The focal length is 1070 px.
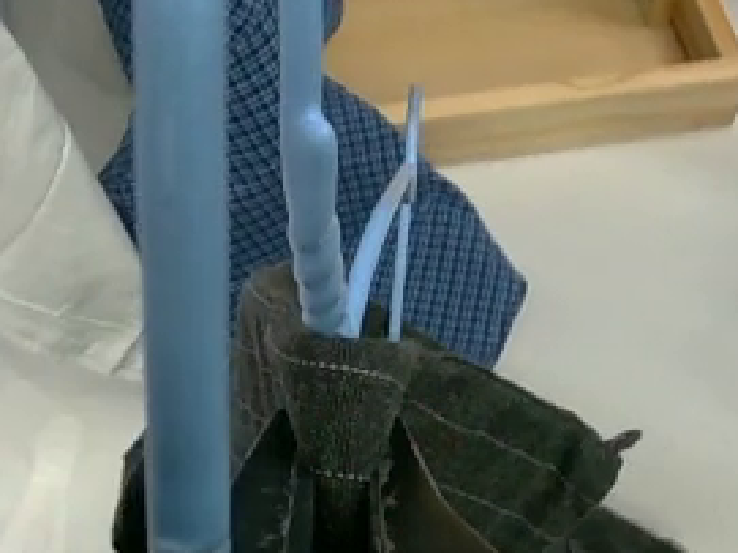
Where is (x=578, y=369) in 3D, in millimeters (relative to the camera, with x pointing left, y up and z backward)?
(-126, -56, -645)

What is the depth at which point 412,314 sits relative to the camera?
0.65 meters

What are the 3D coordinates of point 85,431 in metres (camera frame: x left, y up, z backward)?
(0.168, -0.092, -0.622)

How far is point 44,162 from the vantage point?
0.46 m

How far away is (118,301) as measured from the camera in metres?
0.54

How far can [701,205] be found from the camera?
0.71 m

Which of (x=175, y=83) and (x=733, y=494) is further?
(x=733, y=494)

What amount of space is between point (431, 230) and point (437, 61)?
0.16 m

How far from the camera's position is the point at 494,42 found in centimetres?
78.1

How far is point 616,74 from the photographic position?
0.70 metres

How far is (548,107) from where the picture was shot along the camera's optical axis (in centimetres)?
69.6

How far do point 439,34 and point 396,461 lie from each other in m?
0.69

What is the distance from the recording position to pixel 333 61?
0.77 metres

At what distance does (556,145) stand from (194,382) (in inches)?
26.79

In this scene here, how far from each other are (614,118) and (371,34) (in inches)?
7.51

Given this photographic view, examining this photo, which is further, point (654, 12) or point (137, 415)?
point (654, 12)

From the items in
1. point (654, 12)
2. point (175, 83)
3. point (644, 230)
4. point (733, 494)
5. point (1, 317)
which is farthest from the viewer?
point (654, 12)

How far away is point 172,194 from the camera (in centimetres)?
6.5

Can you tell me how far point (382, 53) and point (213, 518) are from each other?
726 millimetres

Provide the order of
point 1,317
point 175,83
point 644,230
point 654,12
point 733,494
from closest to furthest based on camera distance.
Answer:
1. point 175,83
2. point 1,317
3. point 733,494
4. point 644,230
5. point 654,12

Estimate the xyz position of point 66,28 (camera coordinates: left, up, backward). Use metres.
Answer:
(0.197, 0.161, -0.688)
